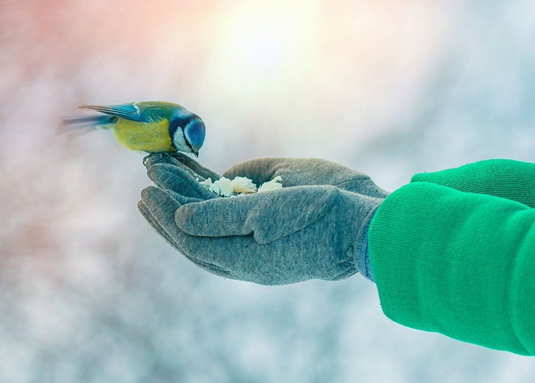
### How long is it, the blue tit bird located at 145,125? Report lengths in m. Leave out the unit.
0.110

